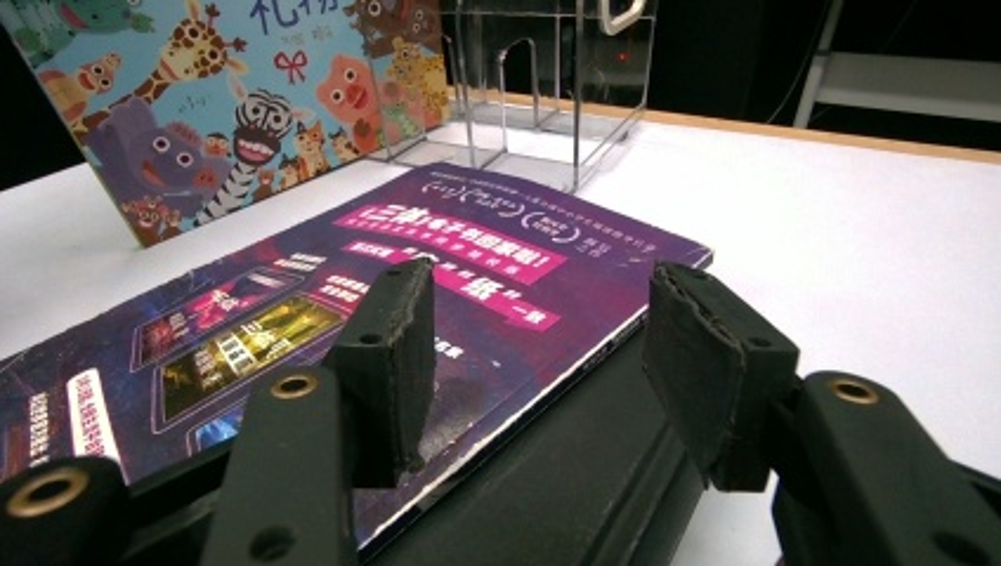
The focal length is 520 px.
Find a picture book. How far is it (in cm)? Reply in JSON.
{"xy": [223, 97], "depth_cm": 33.4}
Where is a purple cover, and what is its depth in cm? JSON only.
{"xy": [126, 390], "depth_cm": 17.6}
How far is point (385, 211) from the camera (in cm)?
26.4
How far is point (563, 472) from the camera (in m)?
0.140
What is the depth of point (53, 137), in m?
0.950
